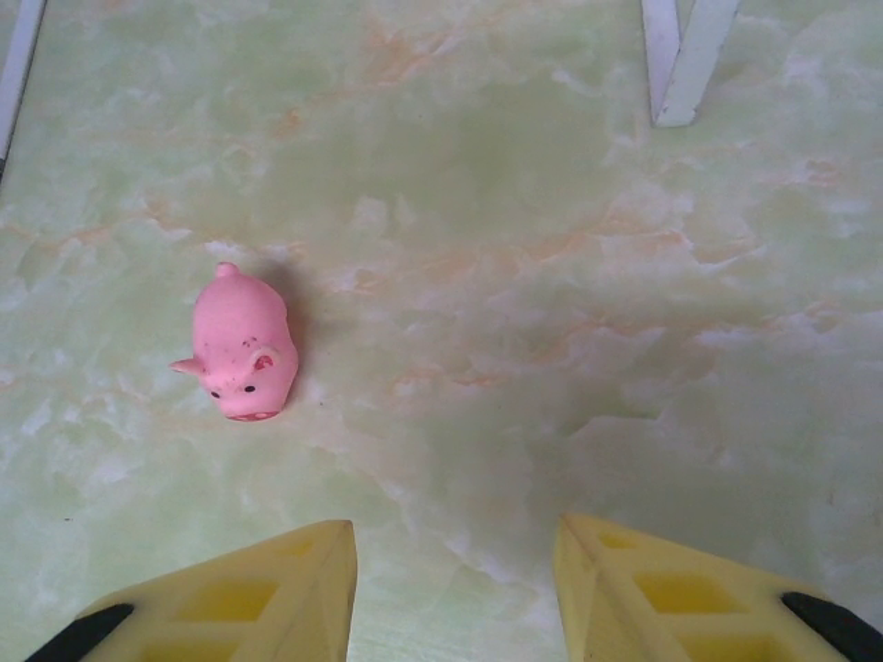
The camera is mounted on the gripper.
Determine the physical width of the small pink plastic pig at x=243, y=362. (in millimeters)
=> 35mm
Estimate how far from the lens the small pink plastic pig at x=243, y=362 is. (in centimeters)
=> 16cm
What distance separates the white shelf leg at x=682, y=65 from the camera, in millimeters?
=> 156mm
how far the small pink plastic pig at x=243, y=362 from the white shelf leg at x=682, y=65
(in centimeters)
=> 16cm
